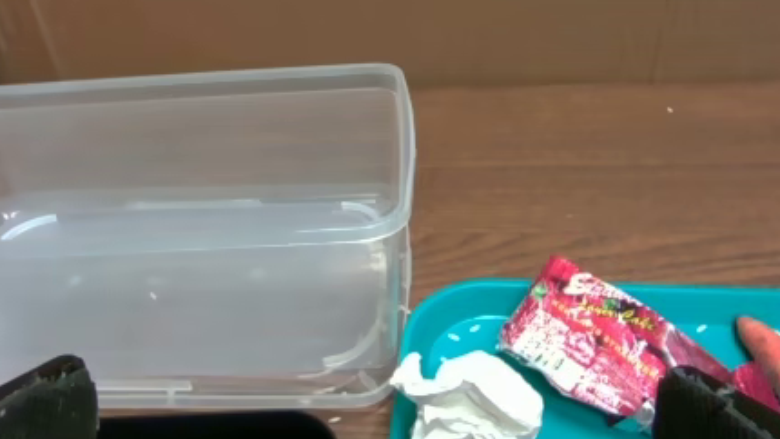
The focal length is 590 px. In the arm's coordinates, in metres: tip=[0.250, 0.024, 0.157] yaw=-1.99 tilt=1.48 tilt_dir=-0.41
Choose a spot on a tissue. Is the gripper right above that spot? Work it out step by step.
Tissue: at (470, 419)
Going straight down, the gripper lands: below the image
Offset right in the image ≈ 0.032 m
Offset up in the image ≈ 0.090 m
Image right, in the arm's axes = (cos(yaw), sin(yaw)) = (cos(-1.99), sin(-1.99)) = (-0.407, -0.913)
Image up, in the arm's axes = (-sin(yaw), cos(yaw)) = (0.913, -0.407)
Move = offset right × image right + offset up × image up = 0.032 × (-0.407, -0.913) + 0.090 × (0.913, -0.407) = (0.069, -0.066) m
Target = tip + move = (0.250, 0.024) + (0.069, -0.066) = (0.319, -0.042) m
Distance to move = √(0.069² + (-0.066)²) = 0.095 m
Lined up (within 0.02 m)? 0.095 ≥ 0.02, so no
